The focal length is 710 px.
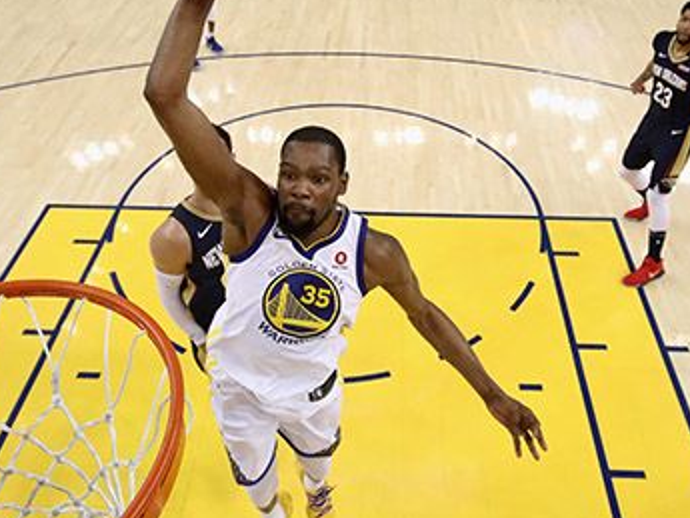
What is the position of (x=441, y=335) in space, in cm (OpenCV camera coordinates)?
(33, 26, 240)

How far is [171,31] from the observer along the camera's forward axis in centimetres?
188

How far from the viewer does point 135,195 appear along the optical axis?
5607mm

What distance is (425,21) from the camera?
8.27 metres

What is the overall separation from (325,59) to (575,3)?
136 inches

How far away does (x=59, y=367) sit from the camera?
4.22 m

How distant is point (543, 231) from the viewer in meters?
5.19

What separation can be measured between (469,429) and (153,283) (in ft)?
7.46

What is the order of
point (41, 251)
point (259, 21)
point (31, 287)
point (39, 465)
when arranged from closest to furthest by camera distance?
1. point (31, 287)
2. point (39, 465)
3. point (41, 251)
4. point (259, 21)

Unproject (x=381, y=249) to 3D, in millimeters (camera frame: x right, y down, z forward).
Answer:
(118, -33, 2278)

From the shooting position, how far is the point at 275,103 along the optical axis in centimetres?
669

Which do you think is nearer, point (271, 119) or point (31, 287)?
point (31, 287)

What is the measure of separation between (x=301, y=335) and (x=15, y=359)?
2.74 metres

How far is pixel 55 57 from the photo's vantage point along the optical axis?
7589 mm

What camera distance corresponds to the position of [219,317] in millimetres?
2391

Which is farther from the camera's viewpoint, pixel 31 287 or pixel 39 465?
pixel 39 465

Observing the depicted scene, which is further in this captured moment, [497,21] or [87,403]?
[497,21]

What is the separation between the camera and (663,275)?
15.8 feet

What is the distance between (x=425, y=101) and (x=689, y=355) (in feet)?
11.6

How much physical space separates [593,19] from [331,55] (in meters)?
3.23

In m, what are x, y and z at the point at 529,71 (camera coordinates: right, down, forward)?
(1.91, -1.94, 7.27)

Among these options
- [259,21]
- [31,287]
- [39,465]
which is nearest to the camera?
[31,287]

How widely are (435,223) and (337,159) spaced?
318 cm
